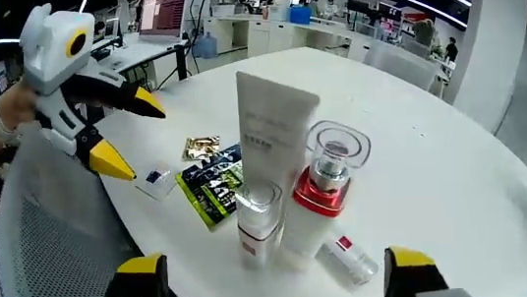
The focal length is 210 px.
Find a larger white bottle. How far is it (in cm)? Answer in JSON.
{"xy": [340, 148], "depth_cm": 11.6}
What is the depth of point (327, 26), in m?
2.559
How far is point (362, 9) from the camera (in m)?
3.463
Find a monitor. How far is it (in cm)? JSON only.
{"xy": [165, 2], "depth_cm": 44.2}
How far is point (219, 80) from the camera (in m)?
0.590
